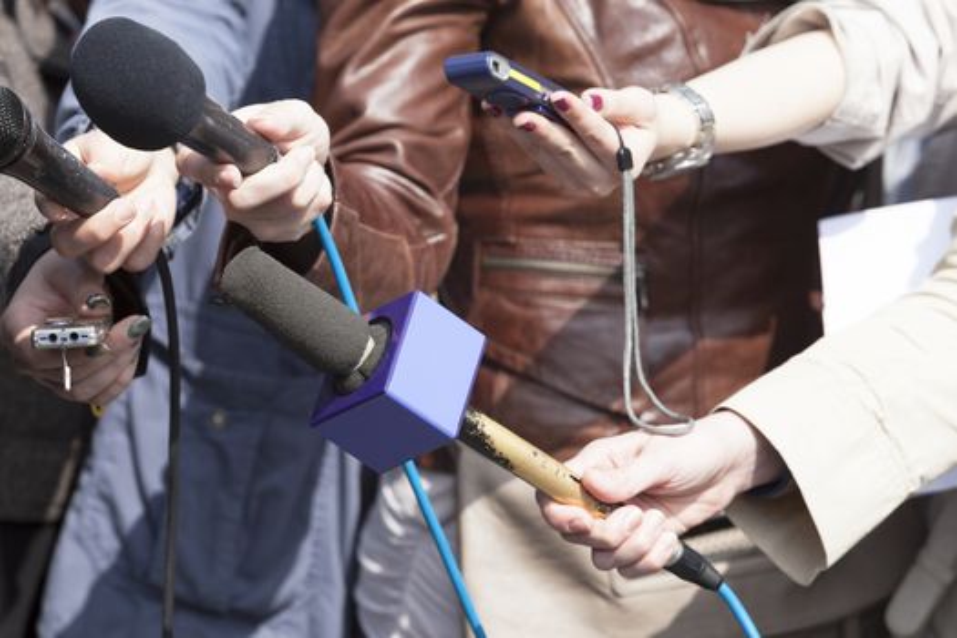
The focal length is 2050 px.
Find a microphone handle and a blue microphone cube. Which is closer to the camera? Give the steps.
Microphone handle: at (564, 485), depth ≈ 111.1 cm
Blue microphone cube: at (407, 387), depth ≈ 100.3 cm
Depths: 100.3 < 111.1
Closer to the camera: blue microphone cube
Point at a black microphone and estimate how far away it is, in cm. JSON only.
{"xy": [427, 374], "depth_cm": 101.7}
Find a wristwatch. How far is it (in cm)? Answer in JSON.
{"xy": [693, 150], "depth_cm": 129.6}
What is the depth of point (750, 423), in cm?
125.2
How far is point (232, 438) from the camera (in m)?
1.648
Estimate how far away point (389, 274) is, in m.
1.329
